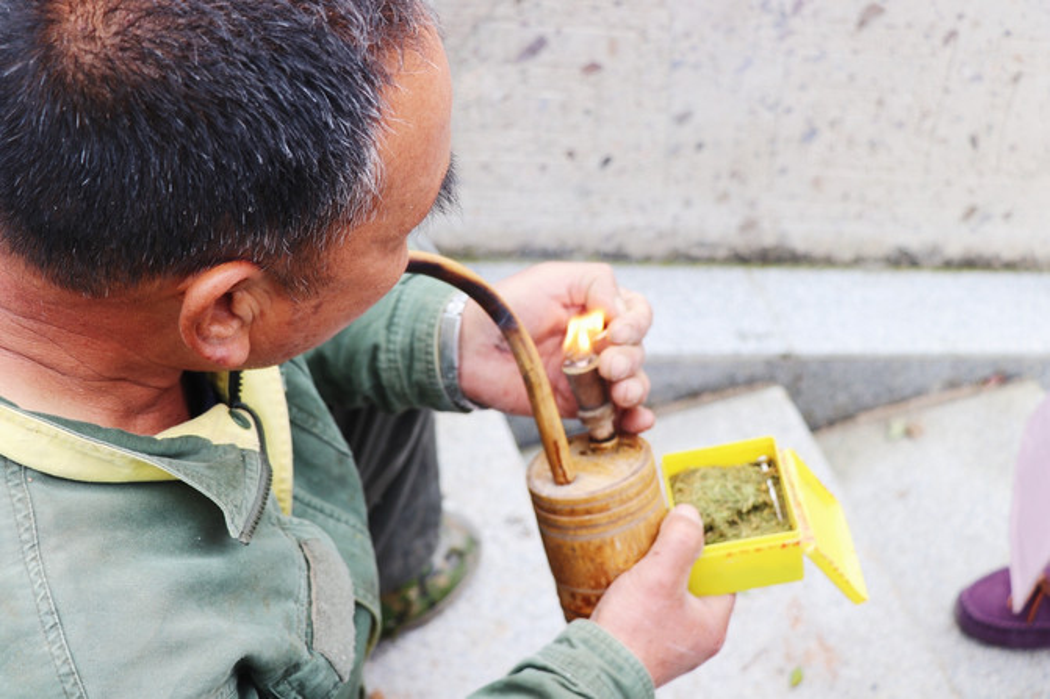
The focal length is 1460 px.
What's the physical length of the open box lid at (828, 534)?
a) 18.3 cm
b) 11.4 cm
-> b) 11.4 cm
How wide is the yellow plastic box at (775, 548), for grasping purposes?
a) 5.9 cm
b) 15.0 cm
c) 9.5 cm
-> c) 9.5 cm
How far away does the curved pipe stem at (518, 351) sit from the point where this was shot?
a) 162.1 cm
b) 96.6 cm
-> b) 96.6 cm
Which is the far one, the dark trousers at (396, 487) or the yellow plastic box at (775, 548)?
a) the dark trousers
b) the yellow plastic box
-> a) the dark trousers
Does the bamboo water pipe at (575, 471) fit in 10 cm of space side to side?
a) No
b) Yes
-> b) Yes
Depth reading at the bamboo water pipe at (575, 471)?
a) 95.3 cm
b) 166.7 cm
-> a) 95.3 cm
